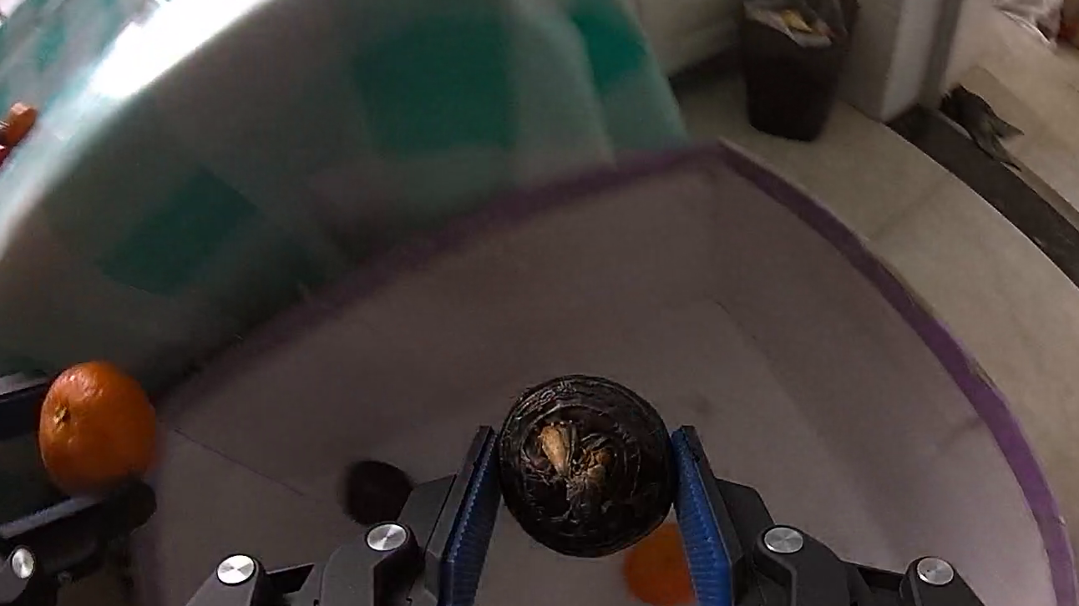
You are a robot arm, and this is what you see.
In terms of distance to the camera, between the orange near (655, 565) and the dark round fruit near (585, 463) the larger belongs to the orange.
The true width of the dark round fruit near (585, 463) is 37 millimetres.
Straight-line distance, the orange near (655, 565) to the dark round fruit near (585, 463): 130 millimetres.
